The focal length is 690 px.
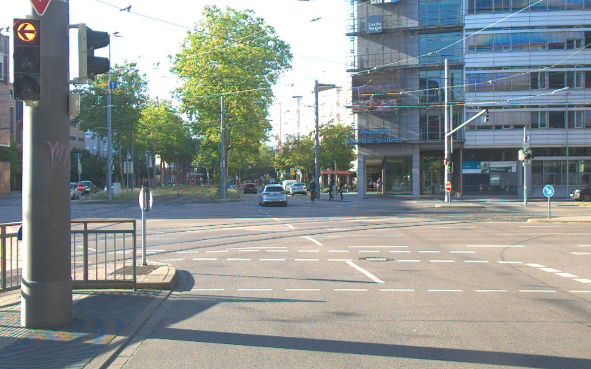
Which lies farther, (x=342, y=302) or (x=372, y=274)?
(x=372, y=274)

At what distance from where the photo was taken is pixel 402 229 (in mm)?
22577

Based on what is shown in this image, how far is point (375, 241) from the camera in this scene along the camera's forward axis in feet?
59.4

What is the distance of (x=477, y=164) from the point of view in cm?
6265

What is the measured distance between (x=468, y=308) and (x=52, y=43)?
5731 millimetres

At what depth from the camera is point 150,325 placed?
299 inches

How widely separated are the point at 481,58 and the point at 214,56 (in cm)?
2468

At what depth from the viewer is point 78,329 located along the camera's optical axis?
23.7 ft

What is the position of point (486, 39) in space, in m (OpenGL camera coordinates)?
(16.71, 12.14, -60.32)

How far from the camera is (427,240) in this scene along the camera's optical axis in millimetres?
18382

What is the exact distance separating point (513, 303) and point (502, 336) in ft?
7.15

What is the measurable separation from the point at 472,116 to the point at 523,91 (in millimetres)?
4698

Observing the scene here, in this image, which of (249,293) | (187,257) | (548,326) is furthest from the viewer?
(187,257)

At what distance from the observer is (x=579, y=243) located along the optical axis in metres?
17.7

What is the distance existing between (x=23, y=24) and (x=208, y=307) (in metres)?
3.85

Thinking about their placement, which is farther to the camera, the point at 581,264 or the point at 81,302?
the point at 581,264

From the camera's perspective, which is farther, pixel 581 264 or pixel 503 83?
pixel 503 83

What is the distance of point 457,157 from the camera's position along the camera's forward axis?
215ft

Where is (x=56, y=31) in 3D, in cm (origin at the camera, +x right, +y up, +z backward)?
(-256, 156, -734)

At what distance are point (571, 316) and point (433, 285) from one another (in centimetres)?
254

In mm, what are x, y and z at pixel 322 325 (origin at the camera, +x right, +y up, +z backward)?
(296, -1481, -7547)

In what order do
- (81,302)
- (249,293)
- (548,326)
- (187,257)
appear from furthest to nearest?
(187,257)
(249,293)
(81,302)
(548,326)

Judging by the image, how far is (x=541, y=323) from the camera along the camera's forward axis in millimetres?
7727
